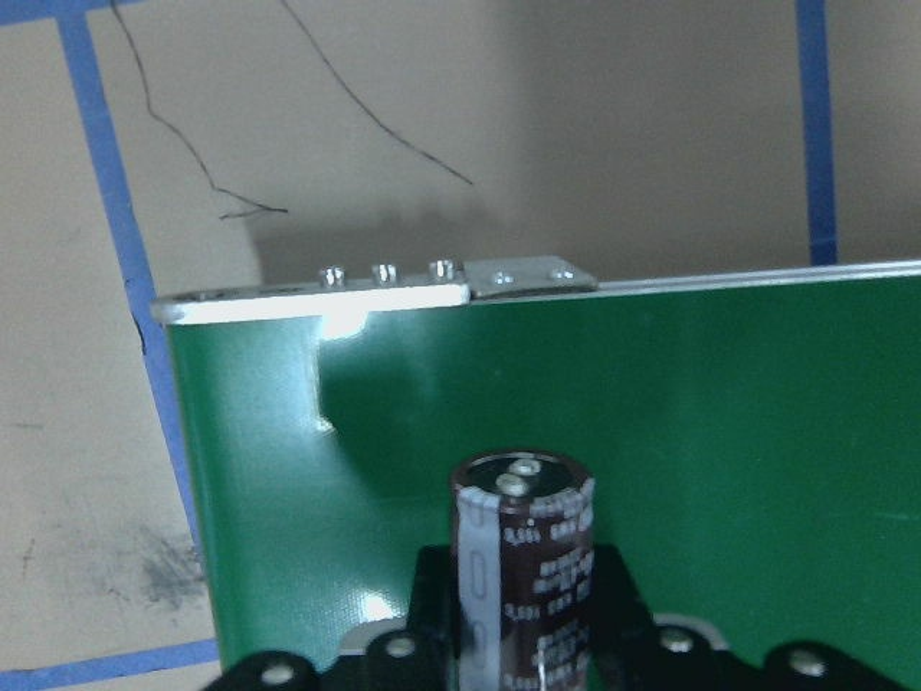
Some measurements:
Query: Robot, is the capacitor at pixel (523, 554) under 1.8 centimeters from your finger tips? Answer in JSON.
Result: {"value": false}
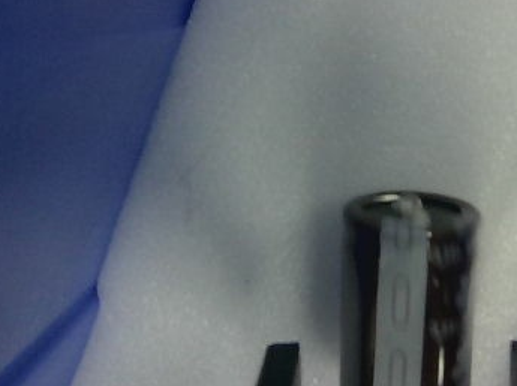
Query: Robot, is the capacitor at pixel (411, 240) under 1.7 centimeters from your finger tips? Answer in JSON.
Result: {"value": false}
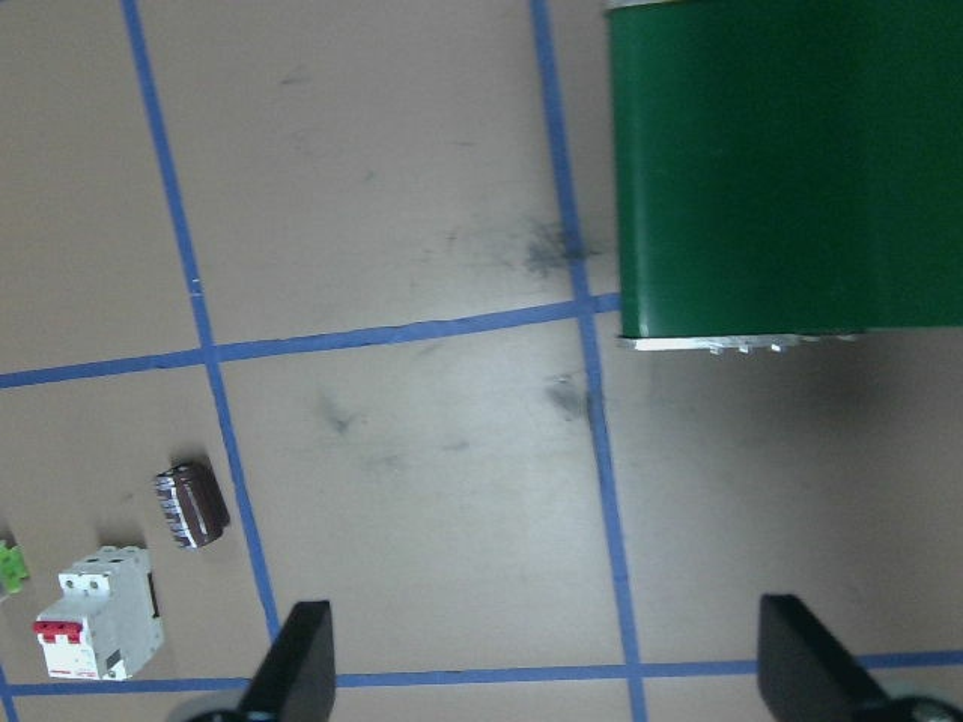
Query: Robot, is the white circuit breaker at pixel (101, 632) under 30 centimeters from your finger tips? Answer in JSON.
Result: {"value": false}
